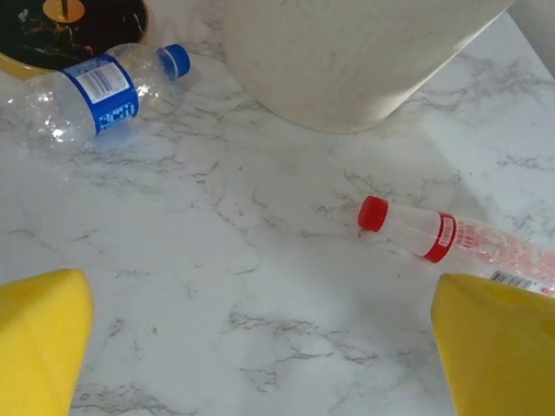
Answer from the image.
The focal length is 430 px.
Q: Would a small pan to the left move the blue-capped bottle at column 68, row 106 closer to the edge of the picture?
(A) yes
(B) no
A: (B) no
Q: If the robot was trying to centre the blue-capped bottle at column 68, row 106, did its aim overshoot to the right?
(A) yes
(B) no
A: (A) yes
